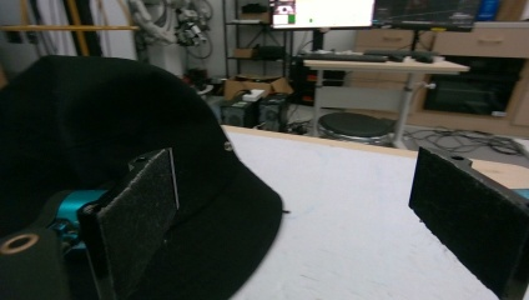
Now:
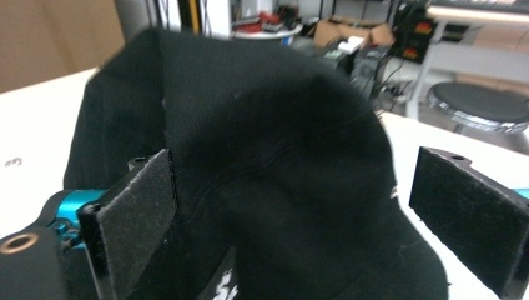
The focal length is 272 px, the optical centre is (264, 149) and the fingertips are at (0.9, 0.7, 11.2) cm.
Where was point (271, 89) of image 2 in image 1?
[124, 78]
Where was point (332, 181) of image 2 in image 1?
[181, 141]
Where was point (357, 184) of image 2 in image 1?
[198, 141]
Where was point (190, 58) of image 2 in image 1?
[70, 67]
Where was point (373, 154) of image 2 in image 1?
[203, 120]
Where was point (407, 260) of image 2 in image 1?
[246, 190]
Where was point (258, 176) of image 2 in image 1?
[130, 141]
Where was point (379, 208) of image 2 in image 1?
[219, 156]
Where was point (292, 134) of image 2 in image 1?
[148, 111]
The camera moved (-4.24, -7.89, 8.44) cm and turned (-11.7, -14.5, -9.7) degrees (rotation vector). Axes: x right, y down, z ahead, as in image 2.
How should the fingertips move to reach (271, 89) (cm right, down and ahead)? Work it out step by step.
Match in image 1: (124, 78)
Lens distortion: small
Without the rotation = (124, 78) rotated by (11.7, 14.5, 9.7) degrees = (213, 6)
Disparity in y = 6 − 89 = -83 px
Pixels from centre = 6 − 149 = -143 px
Depth = (focal length × move down − pixels from centre × move ahead) / disparity = (272 × (-7.89) − (-143) × 8.44) / (-83) = (-2146.08 − (-1206.92)) / (-83) = -939.16 / (-83) = 11.3 cm
Right of the camera = (x − centre x) × depth / focal length = (271 − 264) × 11.3 / 272 = 0.3 cm
Down from the camera = (y − centre y) × depth / focal length = (89 − 149) × 11.3 / 272 = -2.5 cm
From the fingertips = (right, down, depth) − fingertips = (0.3, -2.5, 11.3) − (0.9, 0.7, 11.2) = (-0.6, -3.2, 0.1) cm
Between the fingers? no
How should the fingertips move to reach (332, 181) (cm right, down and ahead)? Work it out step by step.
Match in image 1: (181, 141)
Lens distortion: small
Without the rotation = (181, 141) rotated by (11.7, 14.5, 9.7) degrees = (258, 78)
Disparity in y = 78 − 181 = -103 px
Pixels from centre = 78 − 149 = -71 px
Depth = (focal length × move down − pixels from centre × move ahead) / disparity = (272 × (-7.89) − (-71) × 8.44) / (-103) = (-2146.08 − (-599.24)) / (-103) = -1546.84 / (-103) = 15.0 cm
Right of the camera = (x − centre x) × depth / focal length = (332 − 264) × 15.0 / 272 = 3.8 cm
Down from the camera = (y − centre y) × depth / focal length = (181 − 149) × 15.0 / 272 = 1.8 cm
From the fingertips = (right, down, depth) − fingertips = (3.8, 1.8, 15.0) − (0.9, 0.7, 11.2) = (2.9, 1.1, 3.8) cm
Between the fingers? no
